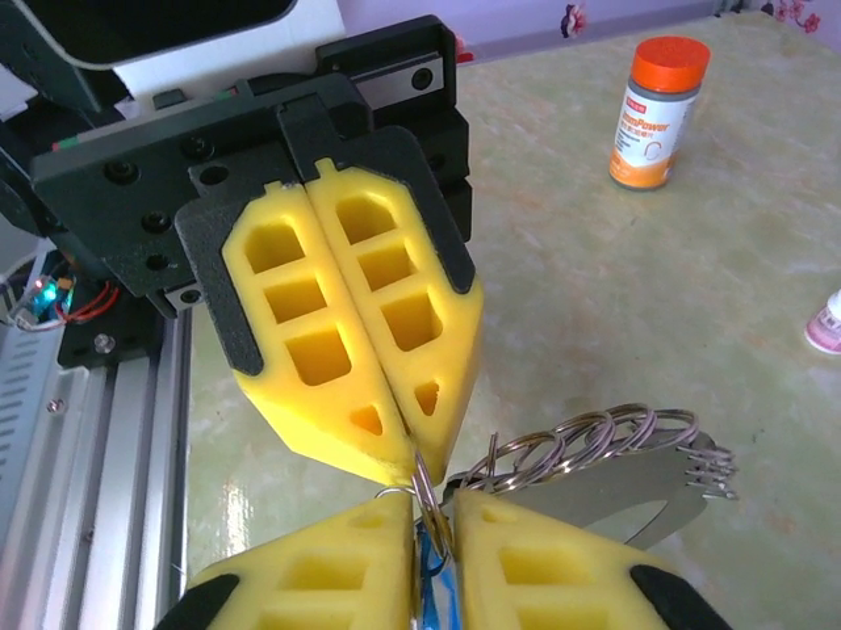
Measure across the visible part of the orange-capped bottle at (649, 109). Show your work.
Actual span ≈ 5.1 cm
Edges: (623, 101), (687, 122)
Apparent span = √((687 - 623)² + (122 - 101)²) = 67 px
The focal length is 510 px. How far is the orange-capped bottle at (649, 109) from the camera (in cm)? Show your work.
Depth = focal length · actual span / apparent span = 510 · 5.1 / 67 = 38.8 cm
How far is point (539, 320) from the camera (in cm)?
36.2
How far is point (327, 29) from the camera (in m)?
0.121
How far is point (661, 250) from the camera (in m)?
0.397
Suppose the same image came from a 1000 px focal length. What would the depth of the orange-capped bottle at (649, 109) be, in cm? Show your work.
Depth = focal length · actual span / apparent span = 1000 · 5.1 / 67 = 76.1 cm
